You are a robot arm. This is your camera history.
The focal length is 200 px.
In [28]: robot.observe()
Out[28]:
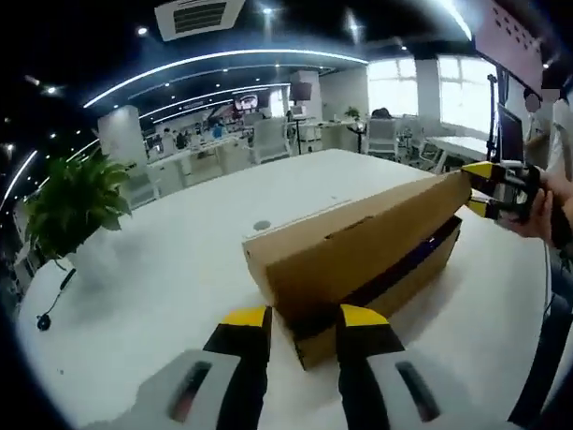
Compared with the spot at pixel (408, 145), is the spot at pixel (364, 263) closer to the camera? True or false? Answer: True.
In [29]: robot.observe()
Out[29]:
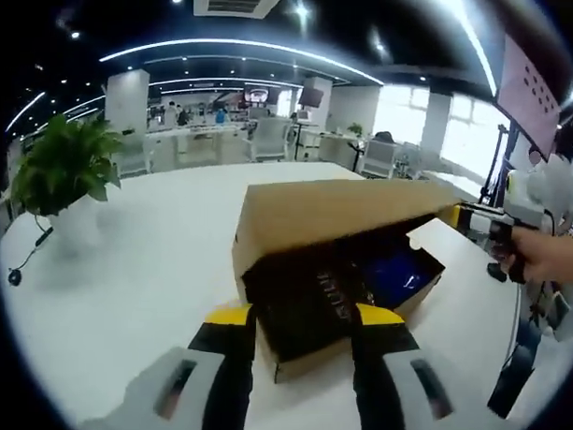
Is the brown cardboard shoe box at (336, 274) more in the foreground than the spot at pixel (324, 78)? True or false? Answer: True.
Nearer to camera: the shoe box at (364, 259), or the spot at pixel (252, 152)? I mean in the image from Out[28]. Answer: The shoe box at (364, 259).
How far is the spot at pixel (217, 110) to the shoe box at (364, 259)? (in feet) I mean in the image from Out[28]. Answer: 21.0 feet.
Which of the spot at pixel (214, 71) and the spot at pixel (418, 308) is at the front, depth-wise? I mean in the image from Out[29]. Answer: The spot at pixel (418, 308).
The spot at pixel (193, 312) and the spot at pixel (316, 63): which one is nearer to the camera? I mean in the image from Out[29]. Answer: The spot at pixel (193, 312).
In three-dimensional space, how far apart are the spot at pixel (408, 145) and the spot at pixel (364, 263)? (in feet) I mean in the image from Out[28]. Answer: 12.3 feet.
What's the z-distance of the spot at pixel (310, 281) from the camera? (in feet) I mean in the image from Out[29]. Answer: 0.8 feet.
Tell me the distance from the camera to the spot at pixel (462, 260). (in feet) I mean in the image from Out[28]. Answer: 0.8 feet.
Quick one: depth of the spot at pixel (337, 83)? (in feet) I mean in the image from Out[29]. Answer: 17.9 feet.
